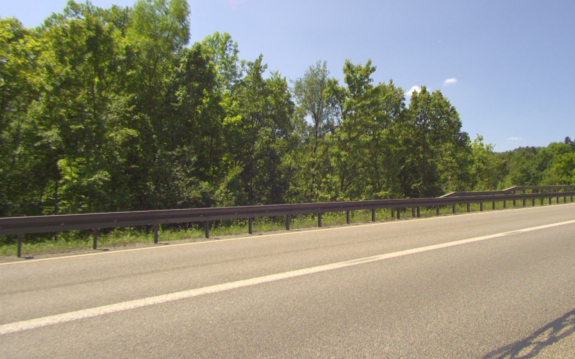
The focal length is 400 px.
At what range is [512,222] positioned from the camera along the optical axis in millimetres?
13223

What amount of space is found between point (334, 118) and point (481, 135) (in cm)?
1803

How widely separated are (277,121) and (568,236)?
16932mm

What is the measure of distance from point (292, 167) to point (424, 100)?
1101 cm

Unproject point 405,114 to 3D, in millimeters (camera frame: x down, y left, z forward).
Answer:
(-4575, -8689, 28865)

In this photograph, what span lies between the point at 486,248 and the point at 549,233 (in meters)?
3.73

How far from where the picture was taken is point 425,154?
29.1 meters

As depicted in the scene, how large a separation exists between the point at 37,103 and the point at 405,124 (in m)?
23.8

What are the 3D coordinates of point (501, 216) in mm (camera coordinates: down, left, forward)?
(1422, -8461, 15454)

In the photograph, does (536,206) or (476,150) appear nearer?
(536,206)

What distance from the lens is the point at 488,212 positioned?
17709 mm

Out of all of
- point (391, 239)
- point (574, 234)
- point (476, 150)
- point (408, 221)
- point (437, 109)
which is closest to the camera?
point (391, 239)

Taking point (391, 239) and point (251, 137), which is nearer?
point (391, 239)

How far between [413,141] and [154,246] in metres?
24.9

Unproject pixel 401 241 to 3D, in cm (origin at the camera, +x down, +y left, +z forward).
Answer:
(142, -271, 935)

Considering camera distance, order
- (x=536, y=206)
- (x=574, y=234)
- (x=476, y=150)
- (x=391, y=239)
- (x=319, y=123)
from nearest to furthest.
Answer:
(x=391, y=239), (x=574, y=234), (x=536, y=206), (x=319, y=123), (x=476, y=150)

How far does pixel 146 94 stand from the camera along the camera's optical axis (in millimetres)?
21112

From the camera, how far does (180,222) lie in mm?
9675

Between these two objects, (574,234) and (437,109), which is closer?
(574,234)

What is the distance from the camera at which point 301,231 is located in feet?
36.8

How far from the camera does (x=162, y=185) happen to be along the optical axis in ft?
55.3

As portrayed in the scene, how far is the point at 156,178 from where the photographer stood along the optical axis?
1575 centimetres

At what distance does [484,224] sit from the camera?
12.8 metres
